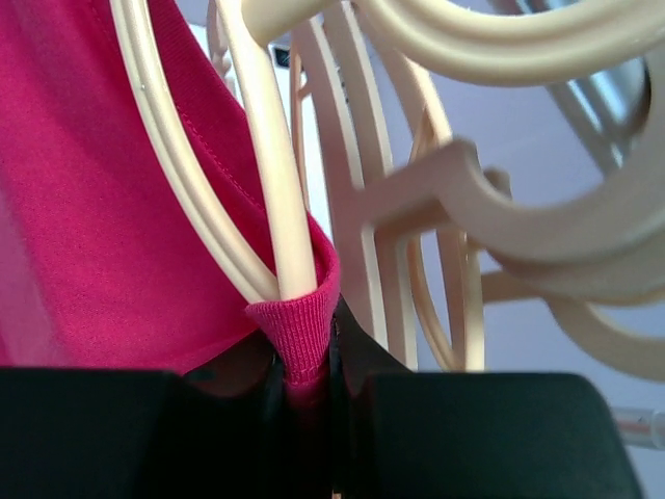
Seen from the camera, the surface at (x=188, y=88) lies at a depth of 13.2cm.
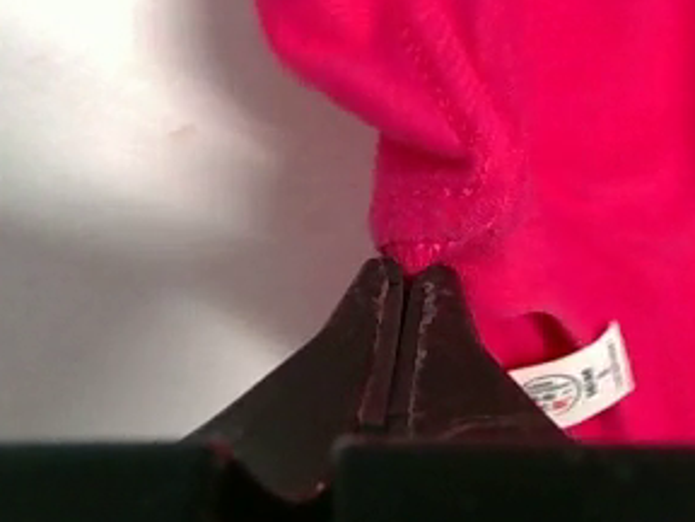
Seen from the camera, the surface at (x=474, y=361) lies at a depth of 10.2cm.
